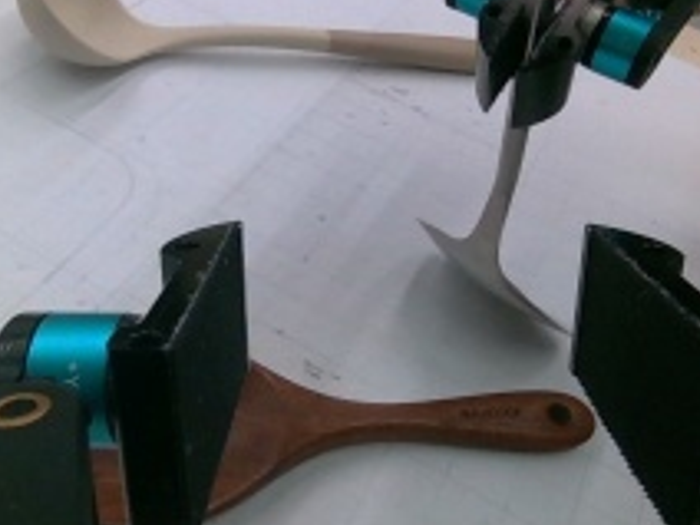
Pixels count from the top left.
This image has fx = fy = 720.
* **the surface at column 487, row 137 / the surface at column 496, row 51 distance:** 10.0 inches
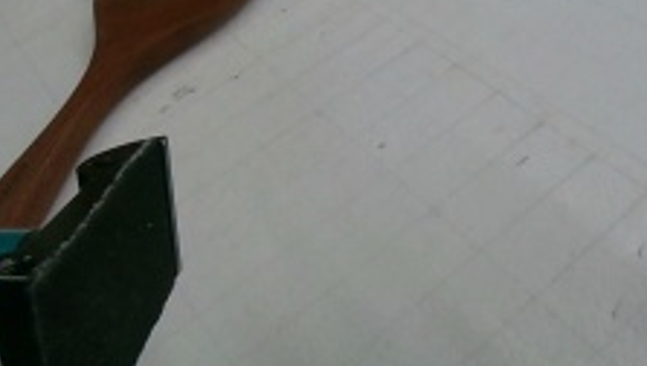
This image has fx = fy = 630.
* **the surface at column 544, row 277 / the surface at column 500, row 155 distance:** 1.7 inches
